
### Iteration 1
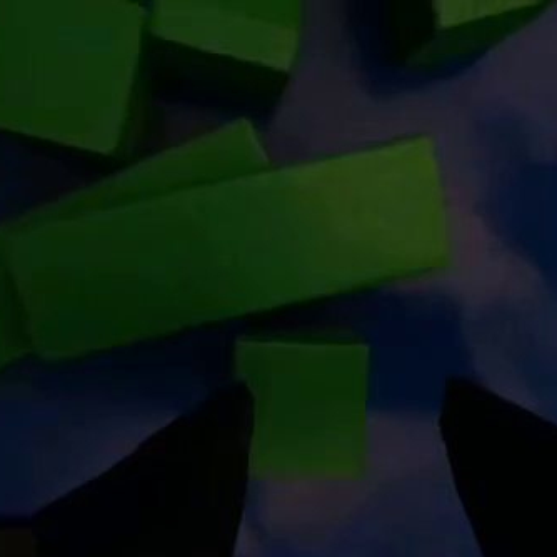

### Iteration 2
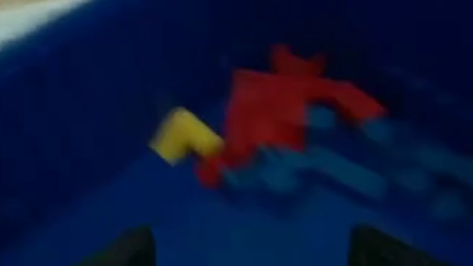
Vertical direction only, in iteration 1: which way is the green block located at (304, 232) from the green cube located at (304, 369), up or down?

Up

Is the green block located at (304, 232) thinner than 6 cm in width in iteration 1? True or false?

True

